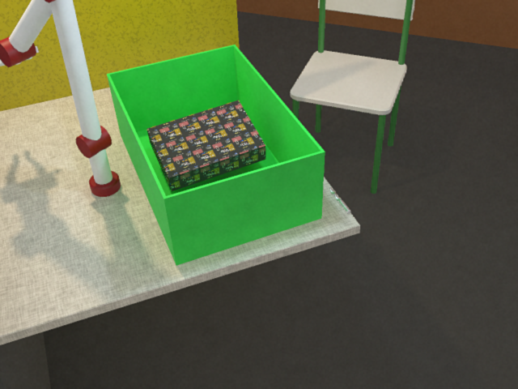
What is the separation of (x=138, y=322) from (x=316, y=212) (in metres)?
1.036

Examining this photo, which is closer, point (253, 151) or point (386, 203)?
point (253, 151)

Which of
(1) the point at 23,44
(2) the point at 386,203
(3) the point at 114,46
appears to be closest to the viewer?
(1) the point at 23,44

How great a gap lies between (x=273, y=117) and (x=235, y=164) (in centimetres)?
17.7

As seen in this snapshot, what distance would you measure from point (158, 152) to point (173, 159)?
0.049 meters

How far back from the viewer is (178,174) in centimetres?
159.2

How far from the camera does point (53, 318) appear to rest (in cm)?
138.5

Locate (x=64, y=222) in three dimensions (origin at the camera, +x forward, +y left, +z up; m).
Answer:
(1.622, 0.520, -0.075)

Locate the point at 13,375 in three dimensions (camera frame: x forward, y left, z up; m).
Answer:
(1.569, 0.634, -0.467)

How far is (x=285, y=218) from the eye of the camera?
1544mm

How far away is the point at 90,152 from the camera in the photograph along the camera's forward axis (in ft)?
5.193

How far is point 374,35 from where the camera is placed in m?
3.957

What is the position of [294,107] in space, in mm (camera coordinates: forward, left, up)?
(2649, -153, 379)

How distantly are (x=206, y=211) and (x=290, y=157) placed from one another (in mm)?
354

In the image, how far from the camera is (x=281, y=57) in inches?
148.94

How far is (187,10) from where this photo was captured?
2061mm

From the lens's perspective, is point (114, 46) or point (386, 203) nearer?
point (114, 46)

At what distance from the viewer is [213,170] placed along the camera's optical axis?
1637mm

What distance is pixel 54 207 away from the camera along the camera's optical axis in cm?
166.8

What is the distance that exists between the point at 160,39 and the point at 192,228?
915 mm

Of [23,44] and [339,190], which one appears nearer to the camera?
[23,44]

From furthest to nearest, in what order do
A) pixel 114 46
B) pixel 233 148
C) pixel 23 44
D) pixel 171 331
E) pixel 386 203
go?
pixel 386 203 → pixel 171 331 → pixel 114 46 → pixel 233 148 → pixel 23 44

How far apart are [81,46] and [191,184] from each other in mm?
453
